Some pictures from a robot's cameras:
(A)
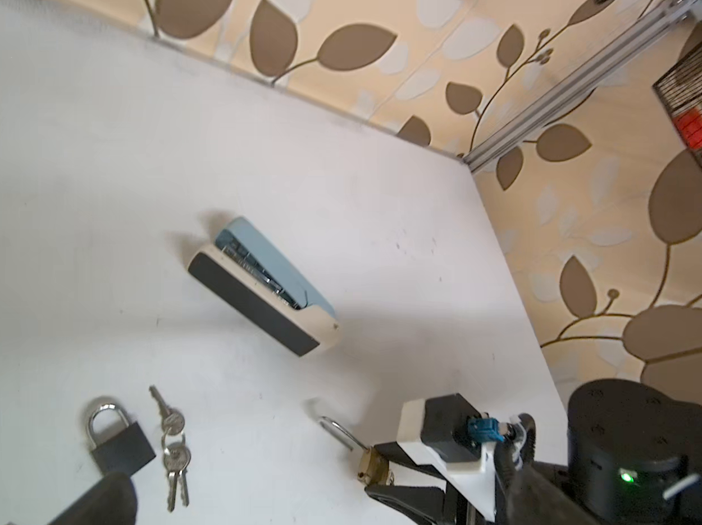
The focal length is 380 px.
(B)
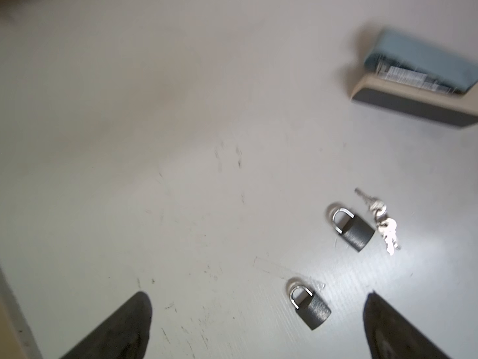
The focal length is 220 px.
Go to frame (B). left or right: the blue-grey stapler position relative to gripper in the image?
right
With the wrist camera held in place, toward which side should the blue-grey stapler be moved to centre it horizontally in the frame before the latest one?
right
